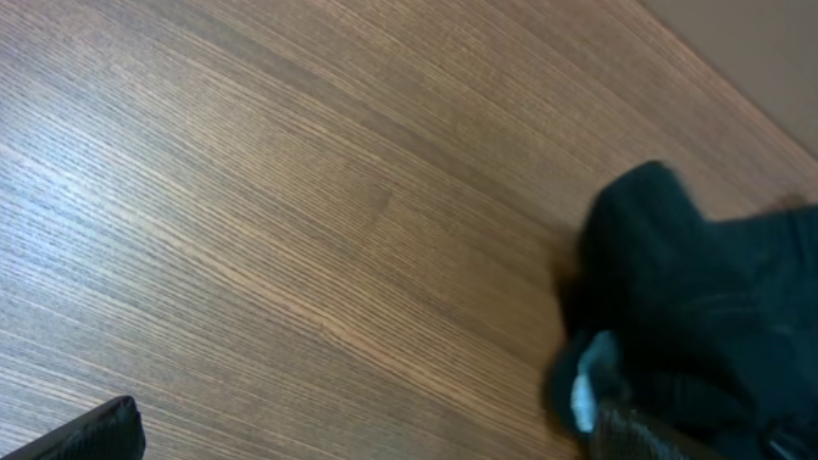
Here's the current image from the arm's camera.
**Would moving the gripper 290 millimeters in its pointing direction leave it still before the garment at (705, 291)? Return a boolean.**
False

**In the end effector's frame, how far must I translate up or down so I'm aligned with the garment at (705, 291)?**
It's 5.9 centimeters down.

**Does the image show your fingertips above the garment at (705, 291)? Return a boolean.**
False.

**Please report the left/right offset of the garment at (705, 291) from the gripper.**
It comes to 18.7 centimeters to the right.

